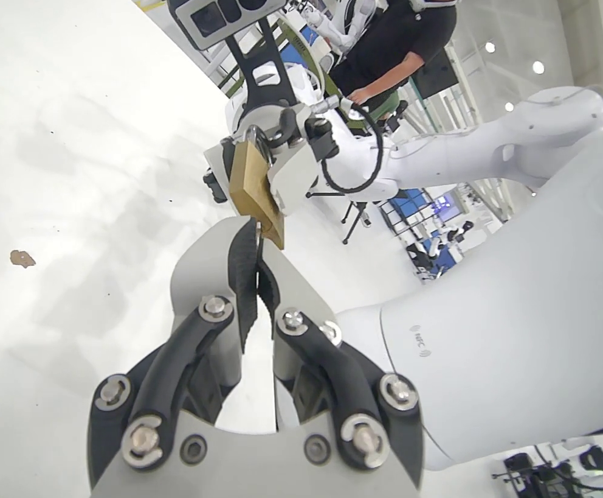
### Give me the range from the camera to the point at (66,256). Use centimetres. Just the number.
18.4

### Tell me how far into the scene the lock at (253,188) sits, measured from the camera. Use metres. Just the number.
0.121

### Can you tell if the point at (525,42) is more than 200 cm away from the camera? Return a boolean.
true

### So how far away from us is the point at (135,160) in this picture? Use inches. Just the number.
11.4

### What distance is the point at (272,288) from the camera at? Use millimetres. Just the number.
104

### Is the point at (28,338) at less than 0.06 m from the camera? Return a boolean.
false

